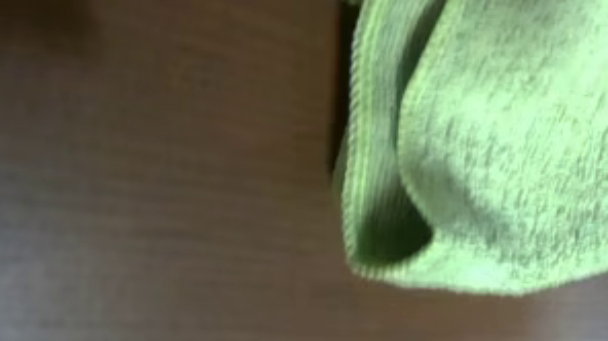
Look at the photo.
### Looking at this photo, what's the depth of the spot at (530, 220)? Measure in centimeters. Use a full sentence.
Looking through the camera, the spot at (530, 220) is about 18 centimeters away.

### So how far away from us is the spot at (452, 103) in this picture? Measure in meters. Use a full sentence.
The range from the camera to the spot at (452, 103) is 0.16 meters.

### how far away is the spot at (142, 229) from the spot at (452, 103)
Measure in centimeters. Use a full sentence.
A straight line from the spot at (452, 103) to the spot at (142, 229) would be 8 centimeters long.

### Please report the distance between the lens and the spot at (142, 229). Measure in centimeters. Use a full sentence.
The estimated depth of the spot at (142, 229) from the camera is 17 centimeters.

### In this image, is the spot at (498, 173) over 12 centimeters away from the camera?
yep

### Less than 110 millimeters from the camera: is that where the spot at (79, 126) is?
nope

